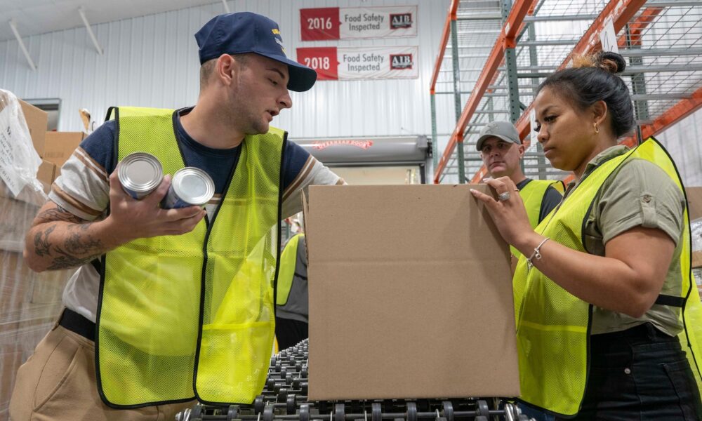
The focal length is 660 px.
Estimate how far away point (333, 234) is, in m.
1.161
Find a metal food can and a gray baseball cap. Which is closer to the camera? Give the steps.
Metal food can: pixel (189, 189), depth ≈ 111.7 cm
Gray baseball cap: pixel (498, 132), depth ≈ 267.6 cm
Depths: 111.7 < 267.6
Closer to the camera: metal food can
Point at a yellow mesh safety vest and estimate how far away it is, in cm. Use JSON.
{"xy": [192, 284], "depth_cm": 134.0}
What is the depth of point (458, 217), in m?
1.177
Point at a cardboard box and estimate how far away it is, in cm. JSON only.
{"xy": [408, 294], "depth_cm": 115.2}
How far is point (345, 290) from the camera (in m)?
1.150
